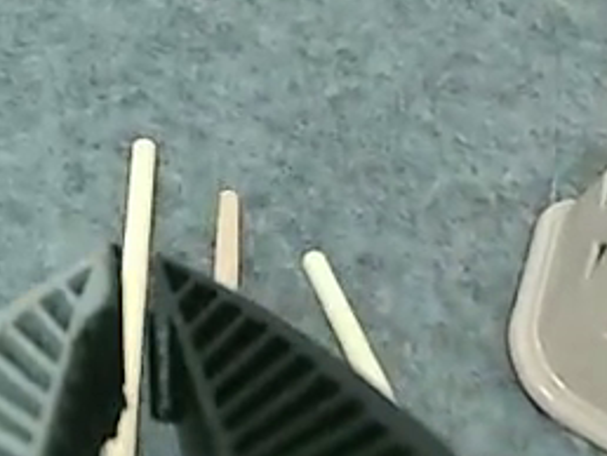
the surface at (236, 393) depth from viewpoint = 11cm
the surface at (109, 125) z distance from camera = 25cm
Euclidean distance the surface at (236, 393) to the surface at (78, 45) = 17cm
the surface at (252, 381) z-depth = 11cm
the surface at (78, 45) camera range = 26cm
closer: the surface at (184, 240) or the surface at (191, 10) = the surface at (184, 240)
